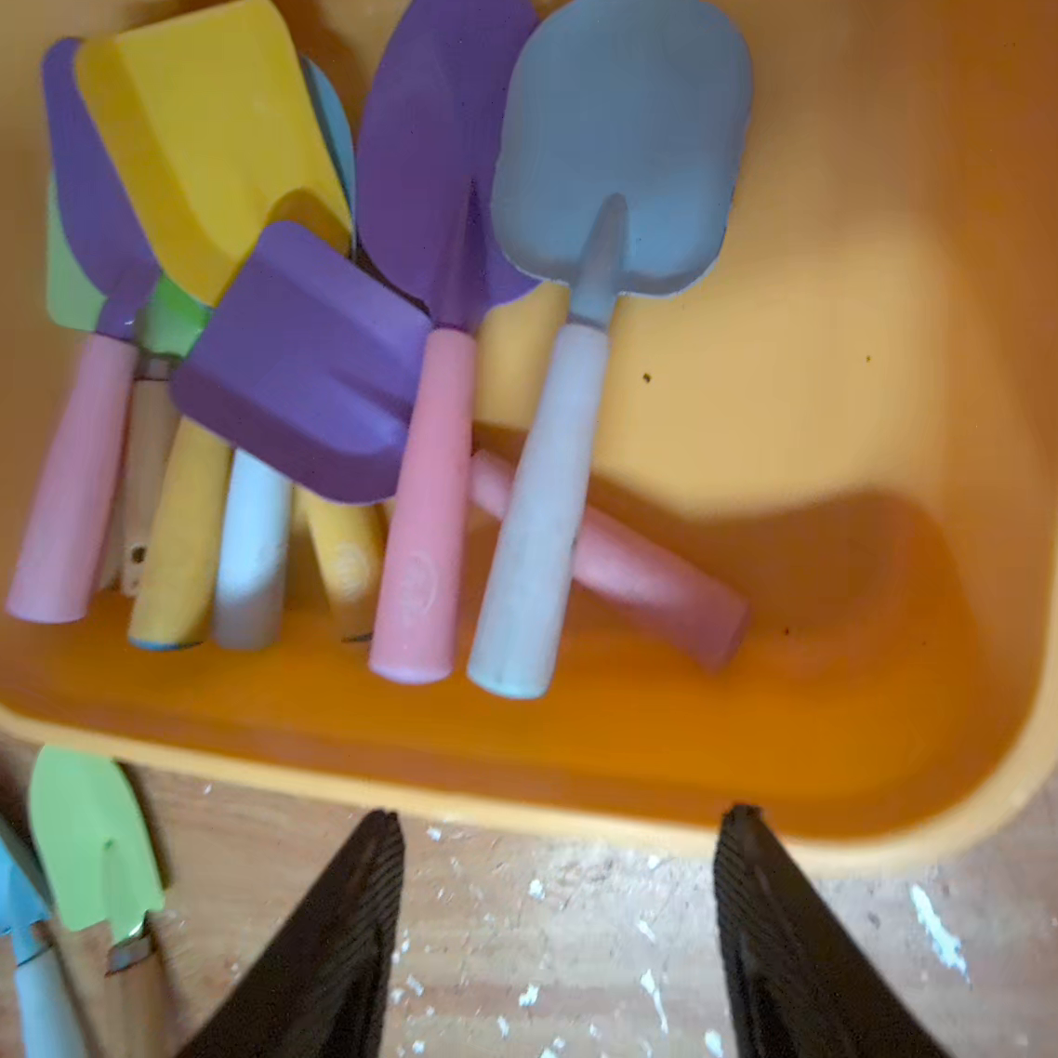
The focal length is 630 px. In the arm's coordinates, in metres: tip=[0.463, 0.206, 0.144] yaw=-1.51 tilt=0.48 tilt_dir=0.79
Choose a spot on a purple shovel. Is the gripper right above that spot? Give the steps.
Purple shovel: at (428, 141)
Going straight down, the gripper lands at: (676, 626)
Offset right in the picture ≈ -0.083 m
Offset up in the picture ≈ 0.141 m
Picture right, in the arm's axes = (cos(yaw), sin(yaw)) = (cos(-1.51), sin(-1.51)) = (0.061, -0.998)
Picture up, in the arm's axes = (-sin(yaw), cos(yaw)) = (0.998, 0.061)
Move = offset right · picture right + offset up · picture up = -0.083 · (0.061, -0.998) + 0.141 · (0.998, 0.061) = (0.136, 0.091) m
Target = tip + move = (0.463, 0.206) + (0.136, 0.091) = (0.599, 0.297) m
Distance to move = √(0.136² + 0.091²) = 0.164 m
Lined up (within 0.02 m)? 0.164 ≥ 0.02, so no
